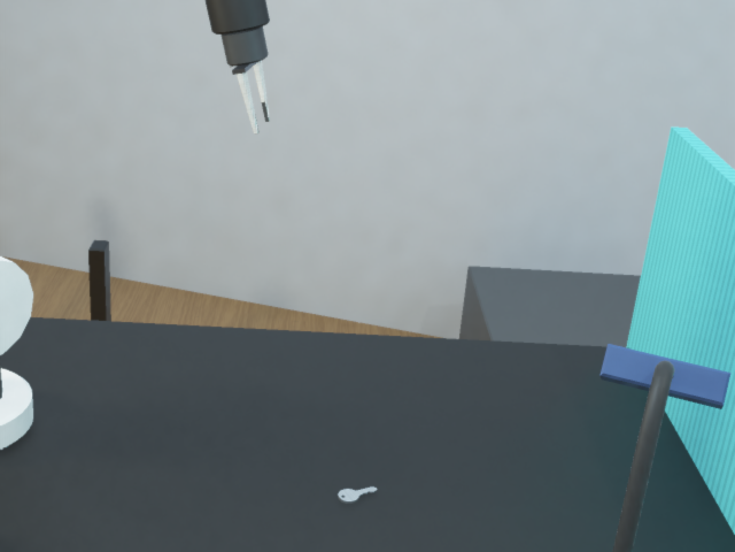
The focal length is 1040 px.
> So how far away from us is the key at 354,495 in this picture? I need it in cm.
About 103.2 centimeters.
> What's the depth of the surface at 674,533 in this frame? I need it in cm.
About 102.1 centimeters.
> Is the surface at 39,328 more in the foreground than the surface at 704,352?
Nope.
